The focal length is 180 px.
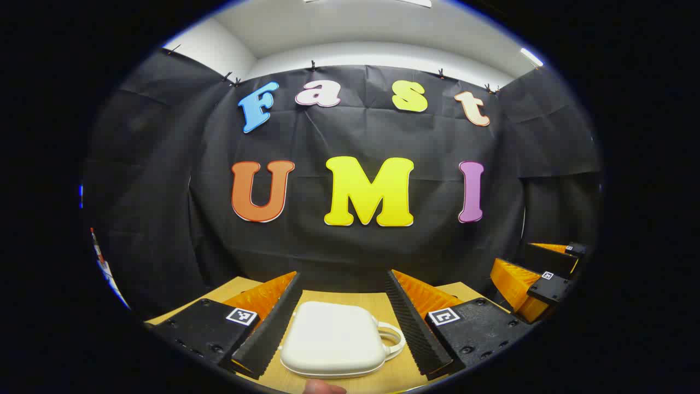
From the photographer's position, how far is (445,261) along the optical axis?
635 mm

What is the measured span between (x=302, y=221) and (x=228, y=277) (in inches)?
21.30

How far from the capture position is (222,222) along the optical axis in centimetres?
62.5

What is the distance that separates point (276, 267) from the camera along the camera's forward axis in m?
0.638

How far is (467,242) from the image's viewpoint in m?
0.625

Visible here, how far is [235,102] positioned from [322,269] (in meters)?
1.054

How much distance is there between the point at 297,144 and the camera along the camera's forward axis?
0.654m

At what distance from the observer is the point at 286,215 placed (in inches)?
25.35

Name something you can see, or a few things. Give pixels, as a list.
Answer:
- small white suitcase [334,339]
- wooden table [383,377]

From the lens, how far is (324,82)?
662mm

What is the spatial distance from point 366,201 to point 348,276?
0.355m

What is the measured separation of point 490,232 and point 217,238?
4.154 feet

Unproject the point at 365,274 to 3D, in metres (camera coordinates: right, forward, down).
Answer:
(0.067, 0.641, 0.348)

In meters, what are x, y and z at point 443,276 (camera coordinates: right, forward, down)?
(0.432, 0.637, 0.405)

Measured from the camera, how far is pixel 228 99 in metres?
0.638
